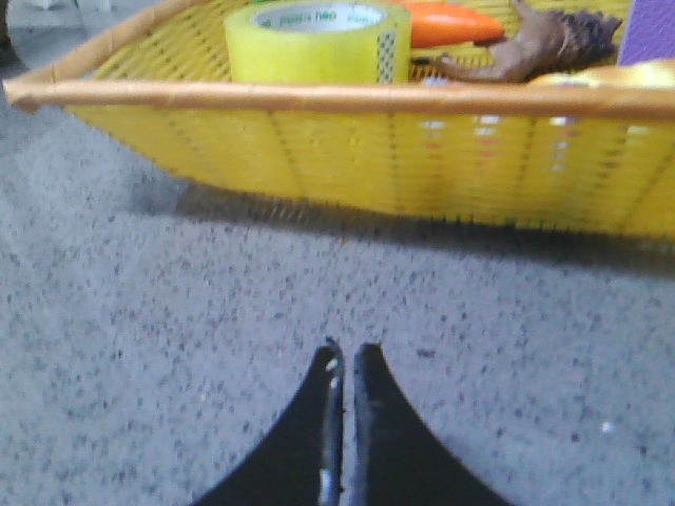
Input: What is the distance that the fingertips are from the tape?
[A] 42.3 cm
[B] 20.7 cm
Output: B
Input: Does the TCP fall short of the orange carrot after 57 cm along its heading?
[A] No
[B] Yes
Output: A
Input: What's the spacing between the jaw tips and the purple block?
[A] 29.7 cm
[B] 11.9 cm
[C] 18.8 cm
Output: A
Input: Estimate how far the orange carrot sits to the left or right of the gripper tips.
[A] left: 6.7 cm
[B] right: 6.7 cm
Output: B
